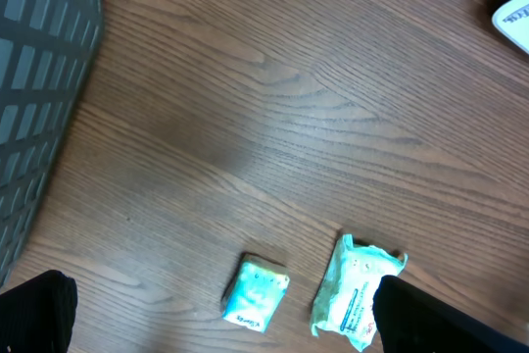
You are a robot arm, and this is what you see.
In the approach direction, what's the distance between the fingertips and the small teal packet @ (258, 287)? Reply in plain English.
In the gripper's forward direction, the gap from the tips to the small teal packet @ (258, 287) measures 181 mm.
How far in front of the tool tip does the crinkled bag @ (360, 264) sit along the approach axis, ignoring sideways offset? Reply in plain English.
The crinkled bag @ (360, 264) lies ahead of the gripper tips, along the gripper axis, by 190 mm.
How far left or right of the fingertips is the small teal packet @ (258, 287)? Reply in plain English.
Measured sideways from the fingers, the position of the small teal packet @ (258, 287) is 39 mm right.
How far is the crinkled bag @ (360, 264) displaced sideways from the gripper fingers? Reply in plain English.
The lateral move that lines the hand up with the crinkled bag @ (360, 264) is 147 mm right.
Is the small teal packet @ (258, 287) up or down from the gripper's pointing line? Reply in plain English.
In the tool frame, the vertical direction toward the small teal packet @ (258, 287) is down.
